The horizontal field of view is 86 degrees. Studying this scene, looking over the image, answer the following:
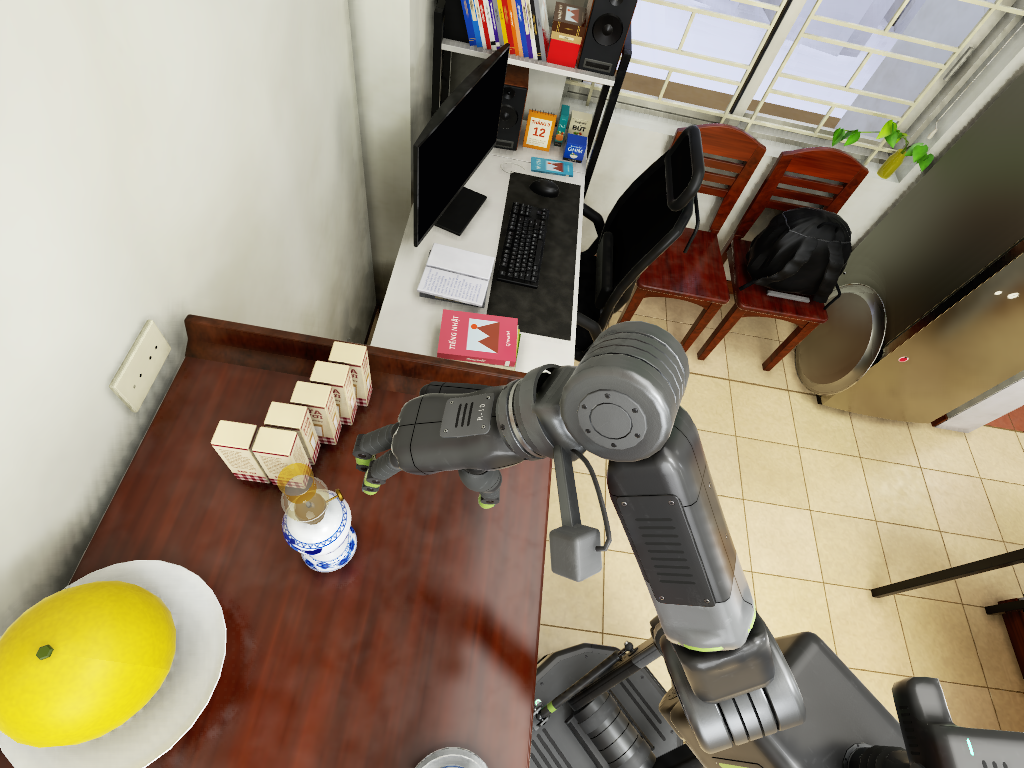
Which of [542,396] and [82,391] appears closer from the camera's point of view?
[542,396]

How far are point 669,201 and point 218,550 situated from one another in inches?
57.23

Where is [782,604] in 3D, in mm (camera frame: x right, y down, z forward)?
(1044, 851, 2119)

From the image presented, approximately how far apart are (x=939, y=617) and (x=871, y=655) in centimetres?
37.9

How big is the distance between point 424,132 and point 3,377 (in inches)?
42.64

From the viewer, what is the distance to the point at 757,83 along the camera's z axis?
212.6 centimetres

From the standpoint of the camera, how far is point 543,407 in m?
0.35

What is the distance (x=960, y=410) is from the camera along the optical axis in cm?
255.4

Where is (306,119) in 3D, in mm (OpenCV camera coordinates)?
(-477, -615, 1275)

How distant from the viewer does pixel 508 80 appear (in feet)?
6.19

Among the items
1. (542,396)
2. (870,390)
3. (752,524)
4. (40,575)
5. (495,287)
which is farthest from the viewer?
(870,390)

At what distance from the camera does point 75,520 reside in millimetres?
723

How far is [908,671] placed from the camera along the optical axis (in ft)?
6.76

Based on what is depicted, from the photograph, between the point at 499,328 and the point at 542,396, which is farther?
the point at 499,328

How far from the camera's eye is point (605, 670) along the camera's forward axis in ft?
4.87

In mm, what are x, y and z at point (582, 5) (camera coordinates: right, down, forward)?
(239, -1283, 1860)

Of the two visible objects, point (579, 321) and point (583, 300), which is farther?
point (583, 300)

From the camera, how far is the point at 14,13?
0.52 m

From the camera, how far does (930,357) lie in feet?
7.21

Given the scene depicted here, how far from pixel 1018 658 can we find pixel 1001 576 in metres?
0.33

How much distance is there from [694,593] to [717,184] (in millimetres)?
2384

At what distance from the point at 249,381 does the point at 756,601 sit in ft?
6.62

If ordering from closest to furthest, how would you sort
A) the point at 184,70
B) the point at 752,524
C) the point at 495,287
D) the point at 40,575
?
the point at 40,575 → the point at 184,70 → the point at 495,287 → the point at 752,524
